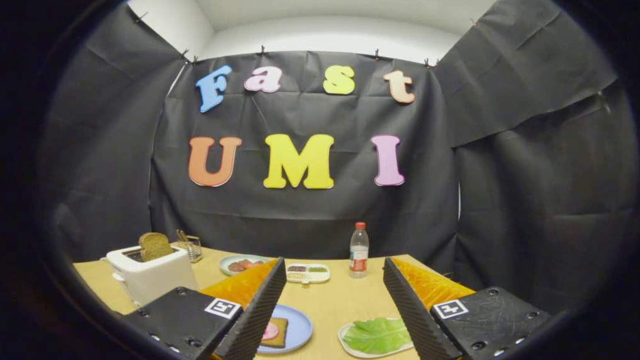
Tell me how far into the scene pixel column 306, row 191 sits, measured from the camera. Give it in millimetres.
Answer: 1009 mm
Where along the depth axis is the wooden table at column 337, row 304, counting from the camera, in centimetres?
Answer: 44 cm
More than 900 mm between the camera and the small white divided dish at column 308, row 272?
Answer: no
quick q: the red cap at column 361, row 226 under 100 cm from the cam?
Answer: yes
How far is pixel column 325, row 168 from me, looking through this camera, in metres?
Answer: 1.02 m
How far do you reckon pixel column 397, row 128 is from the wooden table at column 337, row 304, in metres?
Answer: 0.99 m
